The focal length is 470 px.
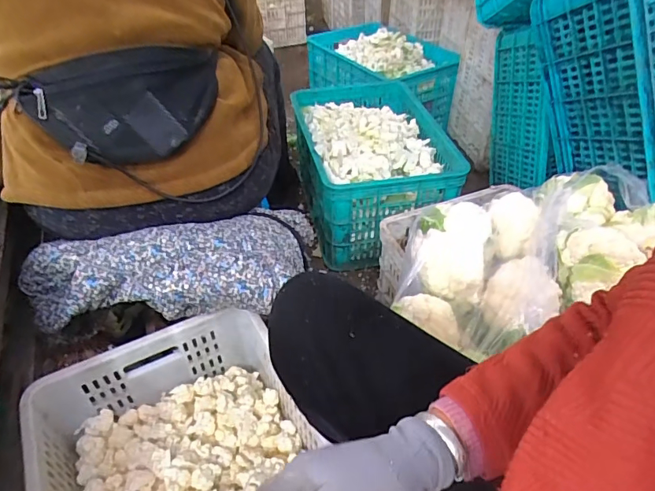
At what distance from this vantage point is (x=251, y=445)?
2.344ft

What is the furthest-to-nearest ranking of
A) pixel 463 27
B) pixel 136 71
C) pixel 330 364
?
pixel 463 27
pixel 136 71
pixel 330 364

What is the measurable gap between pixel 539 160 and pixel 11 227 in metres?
1.102

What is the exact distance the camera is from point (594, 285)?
2.147 ft

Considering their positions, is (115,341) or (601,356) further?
(115,341)

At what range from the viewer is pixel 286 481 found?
1.009ft

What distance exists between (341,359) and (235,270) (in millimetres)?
269

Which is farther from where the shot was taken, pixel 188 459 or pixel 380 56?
pixel 380 56

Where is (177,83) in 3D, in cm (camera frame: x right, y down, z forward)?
(-21.0, -22.7, 65.9)

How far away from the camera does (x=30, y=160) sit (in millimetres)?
694

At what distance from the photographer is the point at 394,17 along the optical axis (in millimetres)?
1831

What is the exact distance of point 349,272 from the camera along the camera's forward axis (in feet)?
3.865

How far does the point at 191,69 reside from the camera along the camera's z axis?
67.9 cm

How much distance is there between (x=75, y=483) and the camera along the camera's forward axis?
27.50 inches

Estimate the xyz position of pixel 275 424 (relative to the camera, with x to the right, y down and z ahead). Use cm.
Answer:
(-8.4, 28.8, 74.5)

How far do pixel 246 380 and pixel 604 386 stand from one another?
700 millimetres

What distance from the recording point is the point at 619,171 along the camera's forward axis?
780 millimetres

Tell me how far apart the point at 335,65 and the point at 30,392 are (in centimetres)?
145.1

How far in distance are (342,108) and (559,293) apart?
88.7 cm

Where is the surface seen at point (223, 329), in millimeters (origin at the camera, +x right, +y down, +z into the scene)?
(-179, 145, 802)

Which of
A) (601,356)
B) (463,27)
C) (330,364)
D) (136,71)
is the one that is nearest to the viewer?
(601,356)

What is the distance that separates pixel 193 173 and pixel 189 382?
1.207 feet

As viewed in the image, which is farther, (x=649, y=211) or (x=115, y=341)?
(x=115, y=341)
